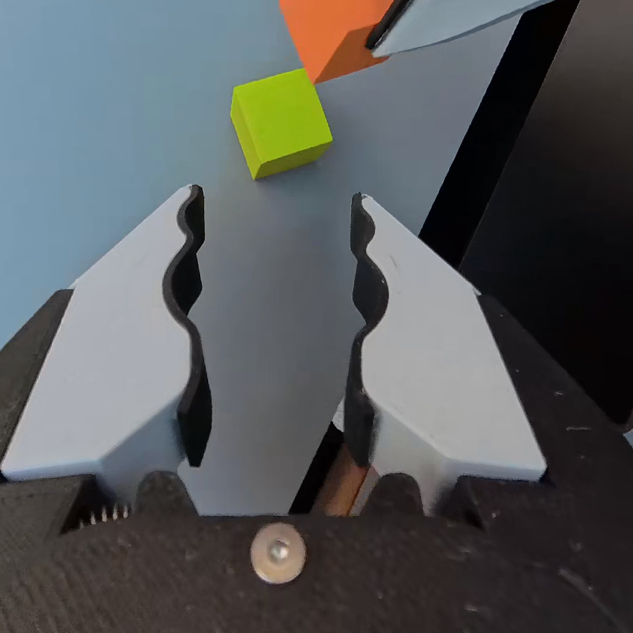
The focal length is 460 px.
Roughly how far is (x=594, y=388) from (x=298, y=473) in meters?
0.124

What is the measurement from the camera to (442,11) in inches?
3.37

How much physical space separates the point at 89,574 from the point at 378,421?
42mm

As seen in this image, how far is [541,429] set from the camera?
74mm

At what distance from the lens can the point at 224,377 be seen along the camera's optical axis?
165mm

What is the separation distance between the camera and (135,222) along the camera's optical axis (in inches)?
6.01

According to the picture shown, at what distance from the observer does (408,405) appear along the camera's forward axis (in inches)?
2.97

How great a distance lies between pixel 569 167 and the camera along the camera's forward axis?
0.190 metres

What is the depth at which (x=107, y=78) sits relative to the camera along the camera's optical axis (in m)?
0.145

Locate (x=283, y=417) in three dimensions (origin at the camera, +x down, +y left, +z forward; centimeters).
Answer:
(3.4, 1.3, 17.1)

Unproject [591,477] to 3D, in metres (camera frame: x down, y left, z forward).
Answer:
(0.021, -0.037, 0.069)

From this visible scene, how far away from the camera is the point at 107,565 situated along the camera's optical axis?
53 millimetres

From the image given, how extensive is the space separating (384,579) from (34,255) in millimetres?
146

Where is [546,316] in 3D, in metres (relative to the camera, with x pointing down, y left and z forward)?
(-0.003, -0.091, 0.192)

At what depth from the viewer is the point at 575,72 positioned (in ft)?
0.613
